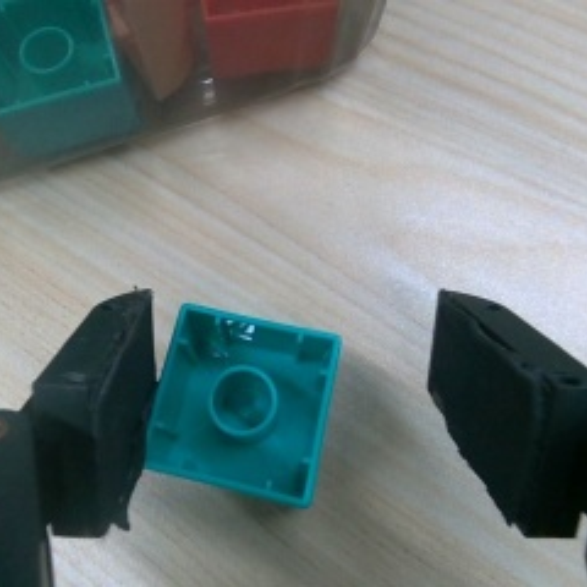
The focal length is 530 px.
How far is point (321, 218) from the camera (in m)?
0.136
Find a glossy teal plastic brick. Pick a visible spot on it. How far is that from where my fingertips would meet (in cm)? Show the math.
Where the fingertips would meet: pixel (290, 324), depth ≈ 11.2 cm
Glossy teal plastic brick: pixel (243, 397), depth ≈ 9.3 cm
Forward = object depth − fingertip depth = 9.3 − 11.2 = -1.9 cm
Right of the fingertips ≈ -1.0 cm
Down from the fingertips ≈ 1.2 cm
Distance = √(forward² + right² + down²) = √((-1.9)² + (-1.0)² + 1.2²) = 2.5 cm
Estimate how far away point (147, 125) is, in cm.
13.8
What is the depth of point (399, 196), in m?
0.137
